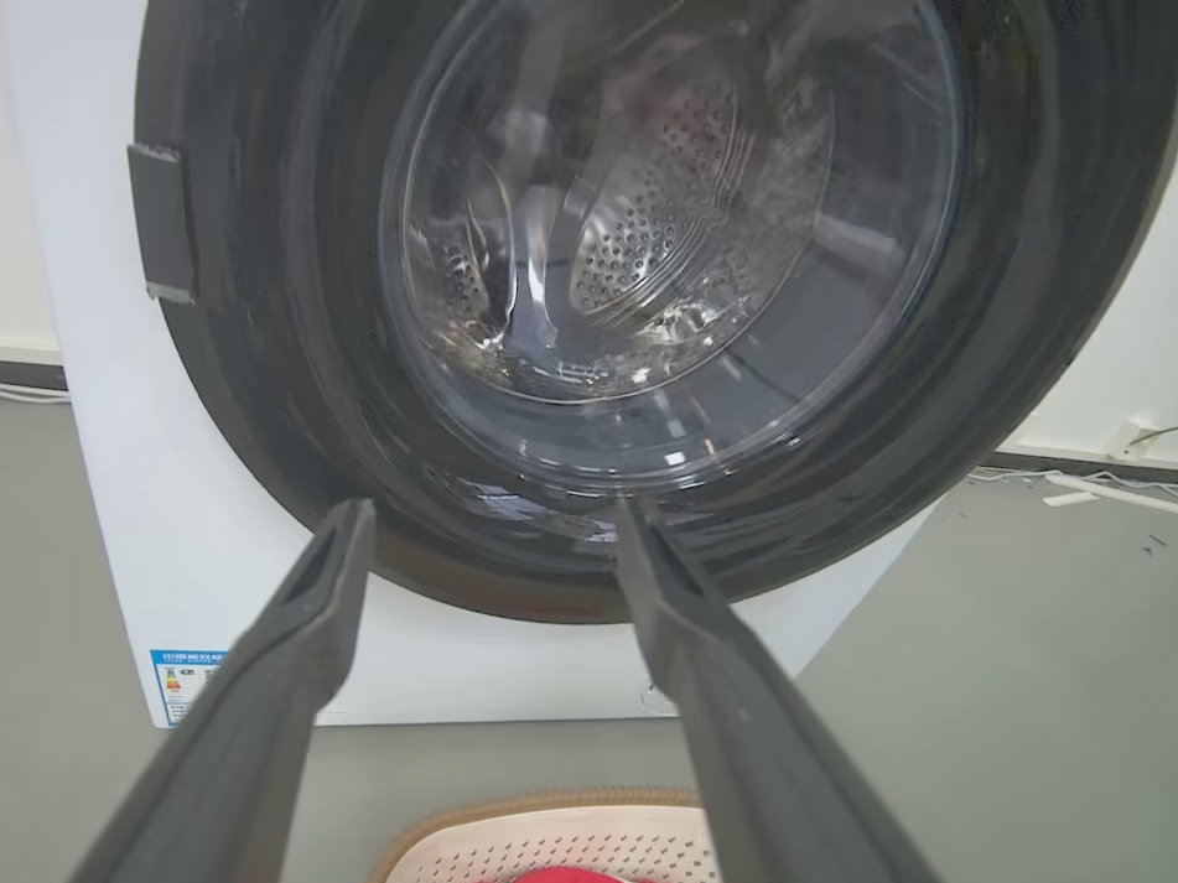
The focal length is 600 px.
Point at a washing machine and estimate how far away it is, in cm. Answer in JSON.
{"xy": [441, 268], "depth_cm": 31.3}
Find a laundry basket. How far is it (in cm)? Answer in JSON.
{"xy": [623, 831], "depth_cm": 39.7}
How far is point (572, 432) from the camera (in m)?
0.38
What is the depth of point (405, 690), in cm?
49.0
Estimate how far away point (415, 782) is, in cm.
50.3
